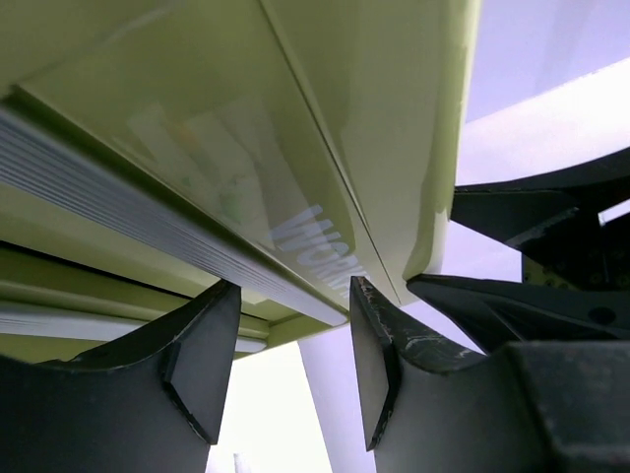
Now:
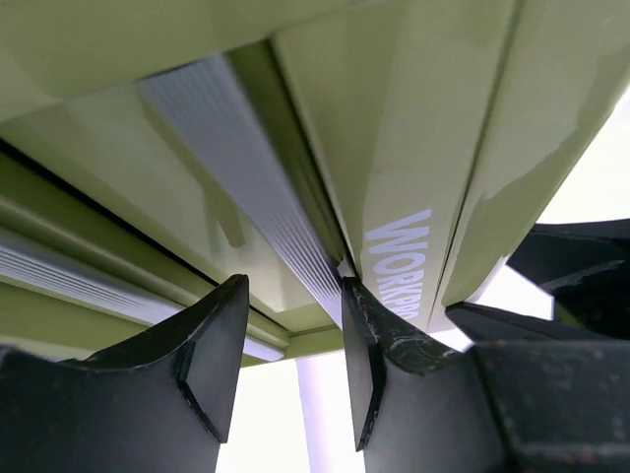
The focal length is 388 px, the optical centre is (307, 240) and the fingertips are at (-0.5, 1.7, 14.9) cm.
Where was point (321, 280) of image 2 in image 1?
[254, 278]
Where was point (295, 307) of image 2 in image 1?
[261, 301]
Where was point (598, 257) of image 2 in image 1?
[555, 207]
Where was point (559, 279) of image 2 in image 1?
[522, 234]
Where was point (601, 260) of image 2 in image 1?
[559, 210]
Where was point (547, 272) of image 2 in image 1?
[511, 228]
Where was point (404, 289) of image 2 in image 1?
[345, 274]
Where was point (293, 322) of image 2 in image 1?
[270, 312]
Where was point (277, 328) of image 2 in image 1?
[255, 321]
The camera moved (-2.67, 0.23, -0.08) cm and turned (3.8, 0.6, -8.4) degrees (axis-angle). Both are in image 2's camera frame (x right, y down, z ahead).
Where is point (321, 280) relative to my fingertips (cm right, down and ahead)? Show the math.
Same point in image 1: (254, 278)
Lens distortion: small
Without the rotation = (254, 278) rotated by (-3.8, -0.6, 8.4) degrees = (242, 296)
Disparity in x = 242 - 321 = -79 px
Pixels from centre = 242 - 307 = -65 px
Depth = (focal length * move right - pixels from centre * move ahead) / disparity = (388 * (-2.67) - (-65) * (-0.08)) / (-79) = (-1035.96 - 5.2) / (-79) = -1041.16 / (-79) = 13.2 cm
Right of the camera = (x - centre x) * depth / focal length = (321 - 307) * 13.2 / 388 = 0.5 cm
Down from the camera = (y - centre y) * depth / focal length = (280 - 240) * 13.2 / 388 = 1.4 cm
Offset = (right, down, depth) - fingertips = (0.5, 1.4, 13.2) - (-0.5, 1.7, 14.9) = (1.0, -0.3, -1.7) cm
If I closed now, would that point be between the fingertips? maybe
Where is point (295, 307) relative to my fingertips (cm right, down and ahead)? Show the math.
Same point in image 1: (261, 301)
Lens distortion: small
Without the rotation = (261, 301) rotated by (-3.8, -0.6, 8.4) degrees = (246, 320)
Disparity in x = 246 - 295 = -49 px
Pixels from centre = 246 - 307 = -61 px
Depth = (focal length * move right - pixels from centre * move ahead) / disparity = (388 * (-2.67) - (-61) * (-0.08)) / (-49) = (-1035.96 - 4.88) / (-49) = -1040.84 / (-49) = 21.2 cm
Right of the camera = (x - centre x) * depth / focal length = (295 - 307) * 21.2 / 388 = -0.7 cm
Down from the camera = (y - centre y) * depth / focal length = (307 - 240) * 21.2 / 388 = 3.7 cm
Offset = (right, down, depth) - fingertips = (-0.7, 3.7, 21.2) - (-0.5, 1.7, 14.9) = (-0.2, 2.0, 6.3) cm
If I closed now, would that point be between the fingertips? no
